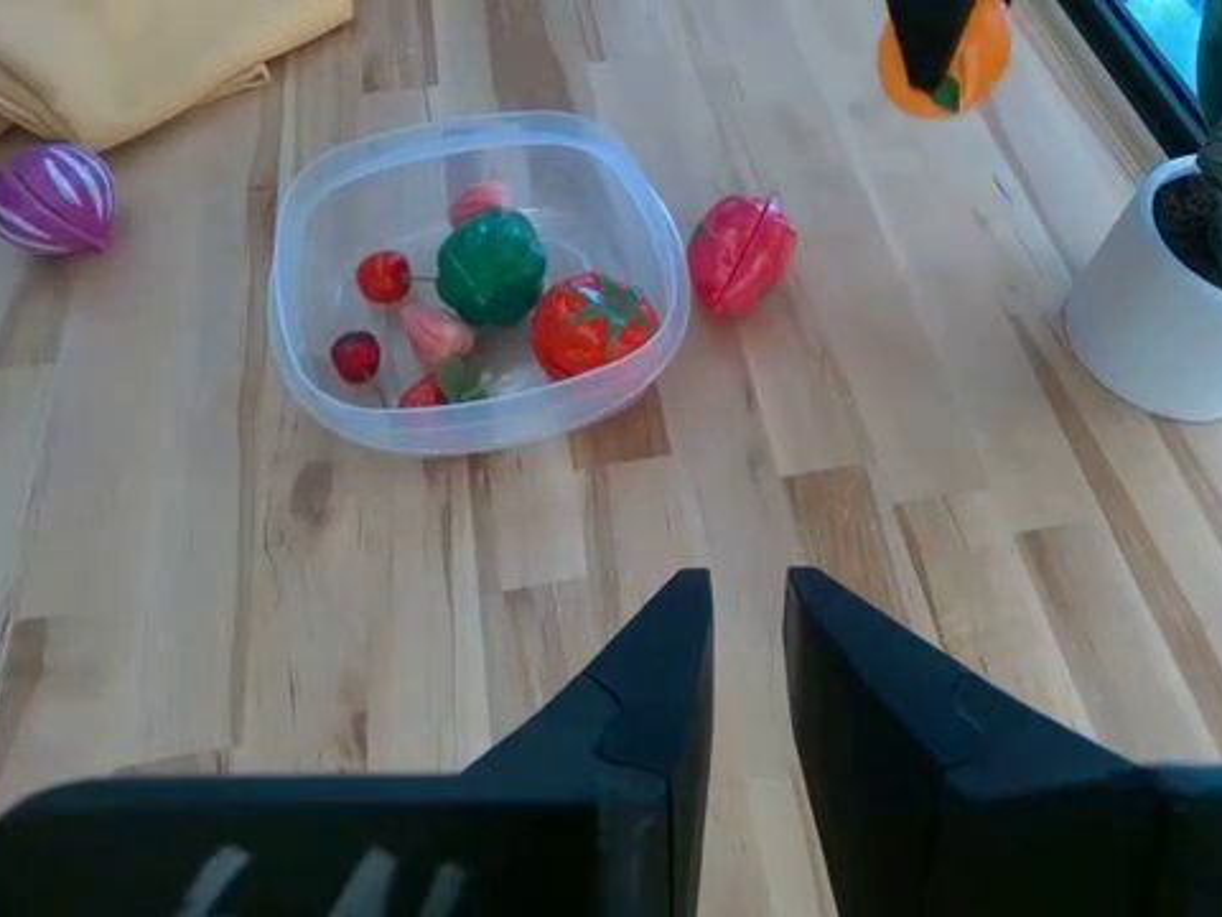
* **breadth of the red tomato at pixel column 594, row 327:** 0.050 metres
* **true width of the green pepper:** 0.047 metres
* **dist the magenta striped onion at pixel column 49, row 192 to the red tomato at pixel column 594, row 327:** 0.274 metres
